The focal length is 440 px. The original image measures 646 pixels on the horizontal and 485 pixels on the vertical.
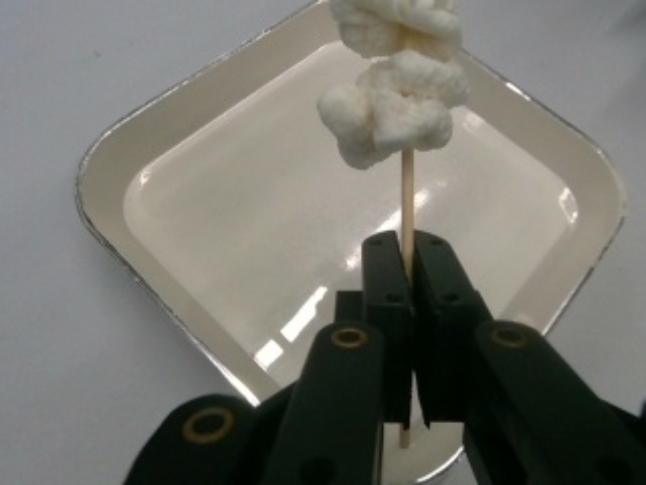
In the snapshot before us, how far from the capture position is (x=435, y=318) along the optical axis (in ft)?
0.242

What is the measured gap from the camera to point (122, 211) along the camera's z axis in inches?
6.18

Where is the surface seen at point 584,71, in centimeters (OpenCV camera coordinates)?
(12.7, -8.3, 20.4)

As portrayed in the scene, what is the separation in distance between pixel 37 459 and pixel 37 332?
37mm

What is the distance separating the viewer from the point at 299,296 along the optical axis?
148 millimetres

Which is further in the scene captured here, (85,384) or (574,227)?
(574,227)

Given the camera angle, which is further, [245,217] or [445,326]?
[245,217]

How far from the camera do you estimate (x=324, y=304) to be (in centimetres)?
14.7

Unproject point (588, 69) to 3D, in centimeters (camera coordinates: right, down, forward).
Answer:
(13.0, -8.5, 20.4)

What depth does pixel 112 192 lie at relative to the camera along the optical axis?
0.155 meters

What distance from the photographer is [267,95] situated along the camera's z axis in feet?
0.602

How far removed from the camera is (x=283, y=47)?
18.3 centimetres

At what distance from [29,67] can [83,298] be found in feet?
0.349

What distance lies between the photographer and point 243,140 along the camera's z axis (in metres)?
0.174

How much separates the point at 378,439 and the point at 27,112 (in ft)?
0.620

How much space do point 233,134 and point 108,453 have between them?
0.115 meters

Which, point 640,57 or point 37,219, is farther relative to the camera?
point 640,57

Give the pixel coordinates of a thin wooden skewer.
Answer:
(408, 190)
